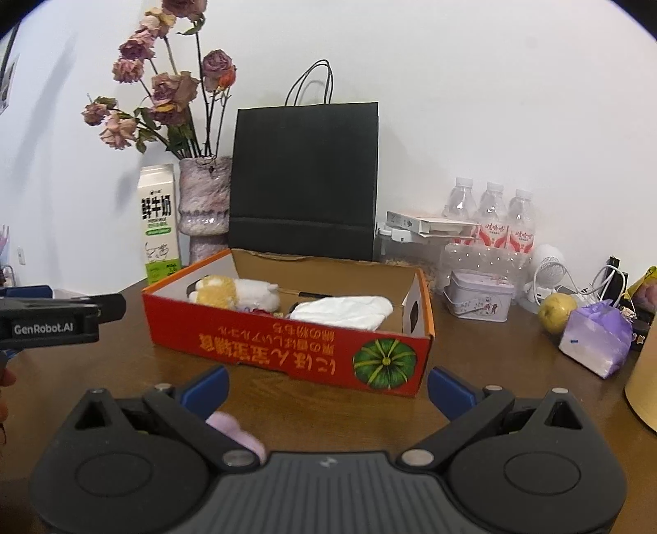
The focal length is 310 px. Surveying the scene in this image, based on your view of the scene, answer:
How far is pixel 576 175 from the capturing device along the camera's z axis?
445 millimetres

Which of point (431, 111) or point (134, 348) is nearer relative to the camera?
point (134, 348)

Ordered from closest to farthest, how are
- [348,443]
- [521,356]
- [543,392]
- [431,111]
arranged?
[348,443] < [543,392] < [521,356] < [431,111]

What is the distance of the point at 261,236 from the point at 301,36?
0.445 metres

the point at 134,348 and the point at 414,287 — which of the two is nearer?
the point at 134,348

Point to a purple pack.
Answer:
[596,341]

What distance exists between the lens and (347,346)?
0.911 ft

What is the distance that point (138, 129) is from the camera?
1.394 ft

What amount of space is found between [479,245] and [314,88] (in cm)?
44.2

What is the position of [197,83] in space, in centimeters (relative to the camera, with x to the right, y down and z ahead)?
(-22.1, -35.6, 38.3)

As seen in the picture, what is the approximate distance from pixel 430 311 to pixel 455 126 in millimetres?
403

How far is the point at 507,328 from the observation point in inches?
17.16

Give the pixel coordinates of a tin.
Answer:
[478, 294]

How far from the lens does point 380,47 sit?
1.467ft

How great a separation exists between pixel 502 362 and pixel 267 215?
433 mm

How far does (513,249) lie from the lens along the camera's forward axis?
49.1cm

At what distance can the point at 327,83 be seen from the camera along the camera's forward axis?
0.497 m

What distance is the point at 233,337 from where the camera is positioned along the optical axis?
1.002 feet

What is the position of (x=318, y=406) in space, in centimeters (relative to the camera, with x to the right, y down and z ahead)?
(-1.1, 10.3, 27.4)

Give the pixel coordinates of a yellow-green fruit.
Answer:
(557, 312)
